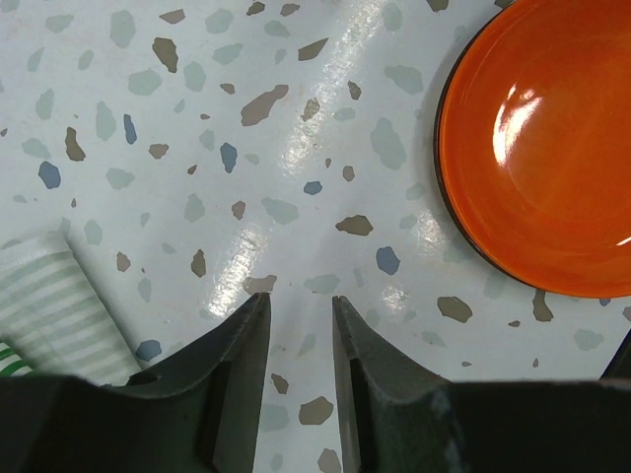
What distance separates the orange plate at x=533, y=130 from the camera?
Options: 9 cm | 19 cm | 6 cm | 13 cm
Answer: 19 cm
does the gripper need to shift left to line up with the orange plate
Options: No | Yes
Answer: No
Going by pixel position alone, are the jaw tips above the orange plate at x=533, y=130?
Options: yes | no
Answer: no
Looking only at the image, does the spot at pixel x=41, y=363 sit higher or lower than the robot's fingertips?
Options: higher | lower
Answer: lower
